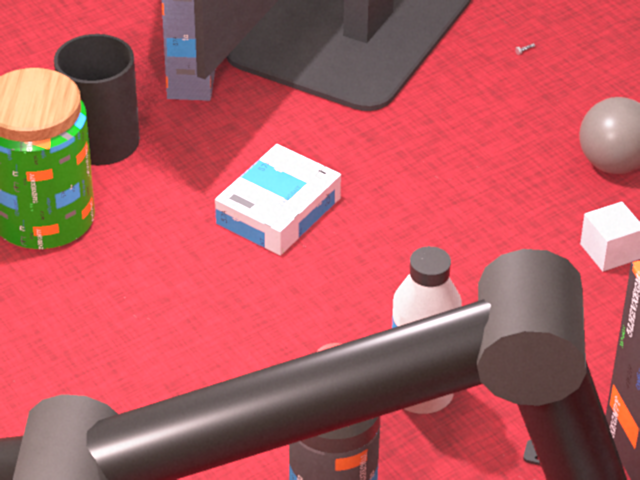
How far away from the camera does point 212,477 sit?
4.743ft

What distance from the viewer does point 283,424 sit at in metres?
1.07

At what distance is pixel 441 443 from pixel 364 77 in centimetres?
43.4

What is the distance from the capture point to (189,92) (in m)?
1.76

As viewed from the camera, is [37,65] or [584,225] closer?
[584,225]

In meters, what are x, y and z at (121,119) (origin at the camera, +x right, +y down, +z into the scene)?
(-0.171, -0.104, 1.676)

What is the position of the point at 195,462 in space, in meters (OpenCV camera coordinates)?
(-0.069, 0.123, 1.076)

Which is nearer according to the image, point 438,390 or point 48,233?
point 438,390

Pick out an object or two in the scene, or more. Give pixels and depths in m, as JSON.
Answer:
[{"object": "box", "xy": [278, 199], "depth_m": 1.628}, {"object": "jar", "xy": [43, 160], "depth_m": 1.550}]

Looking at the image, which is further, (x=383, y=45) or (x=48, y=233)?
(x=383, y=45)

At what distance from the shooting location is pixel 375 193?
1.68 metres

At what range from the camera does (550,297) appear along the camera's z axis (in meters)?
1.06

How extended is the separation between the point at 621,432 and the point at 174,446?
48.5 centimetres

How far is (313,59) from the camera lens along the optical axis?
179.8 cm

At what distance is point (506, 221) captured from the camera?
1.65m

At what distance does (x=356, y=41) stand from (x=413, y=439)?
483 mm

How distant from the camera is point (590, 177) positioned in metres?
1.70

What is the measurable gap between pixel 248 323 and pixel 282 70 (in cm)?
31.6
